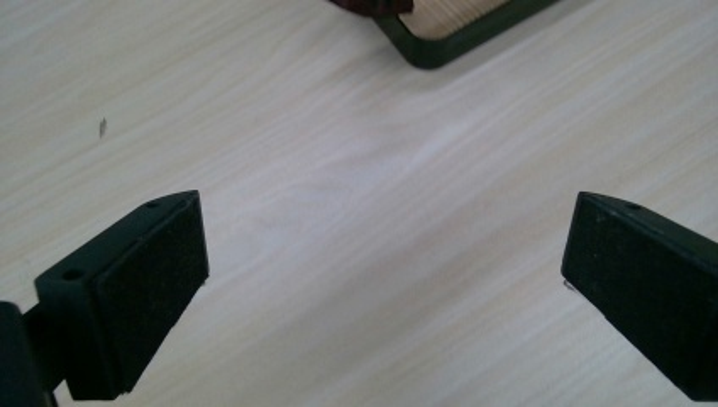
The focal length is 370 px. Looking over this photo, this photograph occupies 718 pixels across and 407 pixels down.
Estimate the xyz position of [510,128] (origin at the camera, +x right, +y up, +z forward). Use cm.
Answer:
(9.8, 4.9, 23.8)

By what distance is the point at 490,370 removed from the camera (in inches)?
7.69

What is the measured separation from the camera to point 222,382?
0.680 feet

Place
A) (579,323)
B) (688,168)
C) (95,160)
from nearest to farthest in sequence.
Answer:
1. (579,323)
2. (688,168)
3. (95,160)

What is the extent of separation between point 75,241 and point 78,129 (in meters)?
0.09

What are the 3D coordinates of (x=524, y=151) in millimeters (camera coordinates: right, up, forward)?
(104, 33, 232)

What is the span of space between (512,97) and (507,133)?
0.089 feet

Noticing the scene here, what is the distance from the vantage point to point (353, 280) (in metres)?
0.22

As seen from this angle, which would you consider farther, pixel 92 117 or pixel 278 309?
pixel 92 117

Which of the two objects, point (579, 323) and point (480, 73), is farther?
point (480, 73)

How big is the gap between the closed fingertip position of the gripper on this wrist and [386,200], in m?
0.12

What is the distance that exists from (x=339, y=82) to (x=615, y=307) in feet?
0.74

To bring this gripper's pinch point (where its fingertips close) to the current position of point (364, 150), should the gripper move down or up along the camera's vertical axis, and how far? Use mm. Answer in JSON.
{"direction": "up", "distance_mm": 37}

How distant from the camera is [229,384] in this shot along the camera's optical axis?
0.678 ft

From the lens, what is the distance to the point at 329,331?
21.0 centimetres

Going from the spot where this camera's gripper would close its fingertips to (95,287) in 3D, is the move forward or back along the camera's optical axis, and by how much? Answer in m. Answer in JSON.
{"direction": "back", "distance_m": 0.054}

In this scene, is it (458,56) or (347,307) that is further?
(458,56)

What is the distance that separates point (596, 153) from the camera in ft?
0.74

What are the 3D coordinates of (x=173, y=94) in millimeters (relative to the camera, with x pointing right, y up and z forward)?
(-140, 83, 276)

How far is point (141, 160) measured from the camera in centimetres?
26.0

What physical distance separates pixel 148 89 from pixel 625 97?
33.8 cm

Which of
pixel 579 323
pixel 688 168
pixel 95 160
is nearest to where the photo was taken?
pixel 579 323

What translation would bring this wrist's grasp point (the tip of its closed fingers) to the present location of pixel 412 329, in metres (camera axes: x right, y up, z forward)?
(0.020, -0.069, 0.094)

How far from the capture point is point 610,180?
221mm

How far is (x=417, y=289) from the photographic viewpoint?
0.21 m

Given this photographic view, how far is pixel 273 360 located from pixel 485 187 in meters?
0.16

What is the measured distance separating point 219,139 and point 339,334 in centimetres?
15.6
